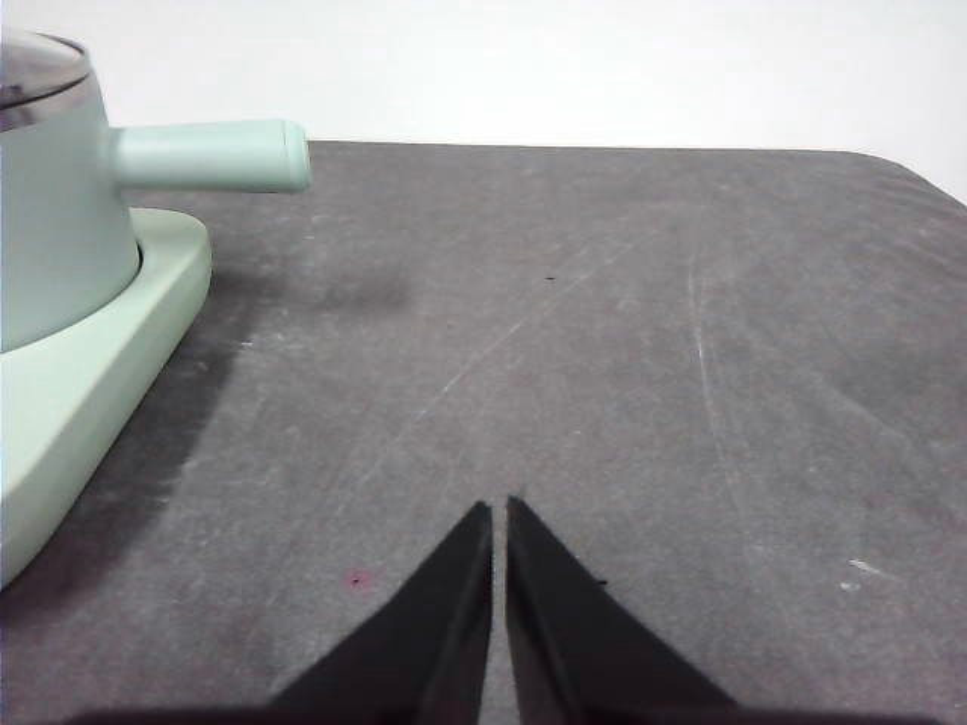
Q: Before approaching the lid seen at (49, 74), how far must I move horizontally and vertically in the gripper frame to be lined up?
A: Left 16.9 cm, then up 8.0 cm
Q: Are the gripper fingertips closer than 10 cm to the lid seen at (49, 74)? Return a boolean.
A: False
